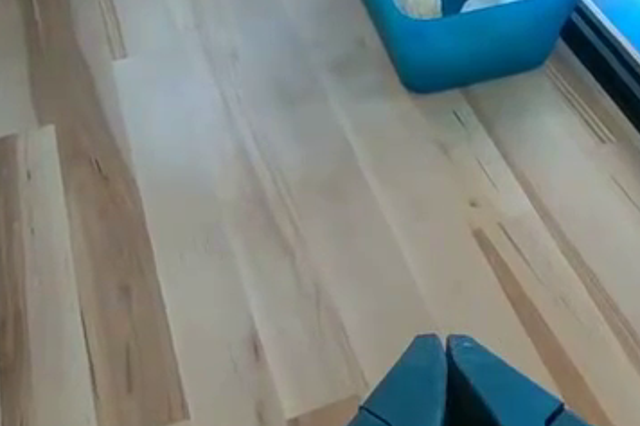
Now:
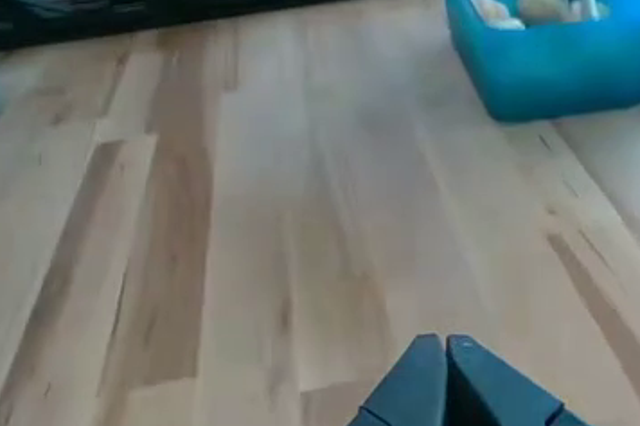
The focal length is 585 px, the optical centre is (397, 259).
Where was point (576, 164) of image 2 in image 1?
[489, 145]
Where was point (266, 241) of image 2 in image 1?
[215, 261]
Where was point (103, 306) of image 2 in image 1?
[71, 354]
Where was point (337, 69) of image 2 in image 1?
[233, 19]
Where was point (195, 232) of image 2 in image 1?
[138, 257]
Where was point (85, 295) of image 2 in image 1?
[48, 344]
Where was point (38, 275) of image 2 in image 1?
out of view
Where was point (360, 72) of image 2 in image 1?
[260, 24]
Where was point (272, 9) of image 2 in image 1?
out of view
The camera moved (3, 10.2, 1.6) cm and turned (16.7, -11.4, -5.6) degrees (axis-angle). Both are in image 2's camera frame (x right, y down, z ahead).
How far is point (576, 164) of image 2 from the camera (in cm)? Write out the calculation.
Same point in image 1: (489, 145)
Lens distortion: small
With the camera's turn undone = (489, 145) rotated by (-16.7, 11.4, 5.6) degrees = (615, 332)
Disparity in y = 332 - 164 = 168 px
Pixels from centre = 332 - 259 = 73 px
Depth = (focal length * move down - pixels from centre * move ahead) / disparity = (585 * 10.2 - 73 * 1.6) / 168 = (5967 - 116.8) / 168 = 5850.2 / 168 = 34.8 cm
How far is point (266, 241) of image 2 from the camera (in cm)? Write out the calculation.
Same point in image 1: (215, 261)
Lens distortion: small
With the camera's turn undone = (215, 261) rotated by (-16.7, 11.4, 5.6) degrees = (325, 421)
Disparity in y = 421 - 241 = 180 px
Pixels from centre = 421 - 259 = 162 px
Depth = (focal length * move down - pixels from centre * move ahead) / disparity = (585 * 10.2 - 162 * 1.6) / 180 = (5967 - 259.2) / 180 = 5707.8 / 180 = 31.7 cm
